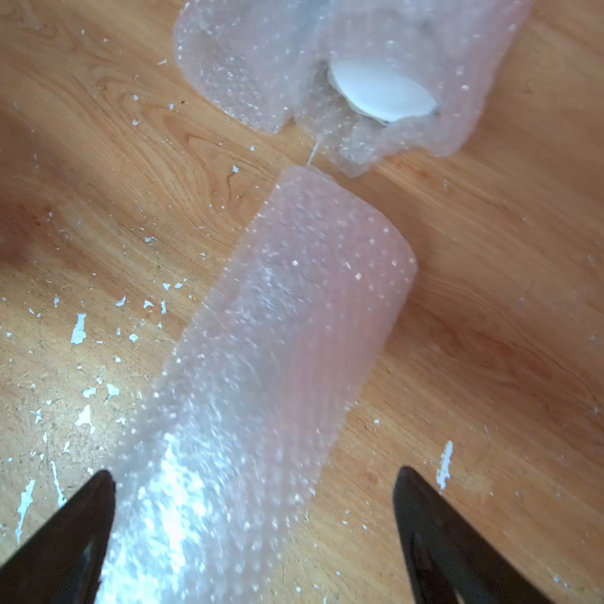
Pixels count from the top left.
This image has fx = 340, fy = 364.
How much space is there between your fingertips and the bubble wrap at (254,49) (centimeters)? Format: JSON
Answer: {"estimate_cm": 20}
